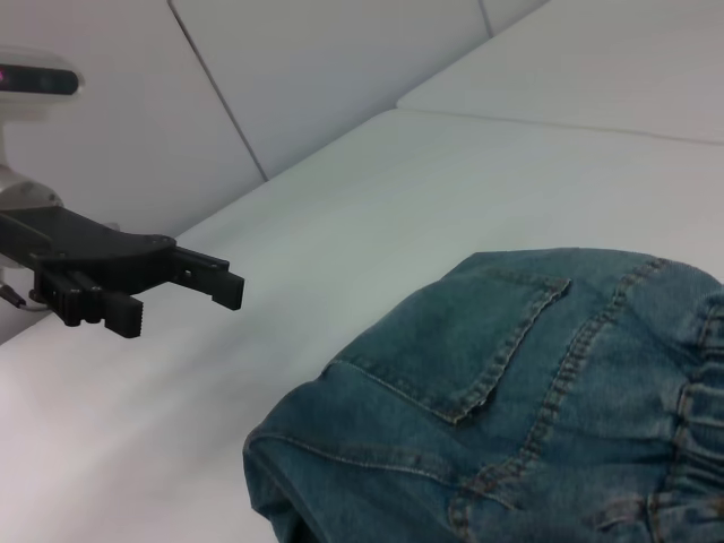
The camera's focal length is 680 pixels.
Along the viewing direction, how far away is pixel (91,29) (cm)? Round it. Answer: 74 centimeters
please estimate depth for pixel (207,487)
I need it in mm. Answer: 427 millimeters
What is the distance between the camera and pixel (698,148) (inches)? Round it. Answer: 20 inches
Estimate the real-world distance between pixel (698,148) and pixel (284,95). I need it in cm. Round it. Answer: 53 centimeters
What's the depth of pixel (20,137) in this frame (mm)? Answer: 742 millimeters
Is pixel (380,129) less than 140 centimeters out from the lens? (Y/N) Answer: Y
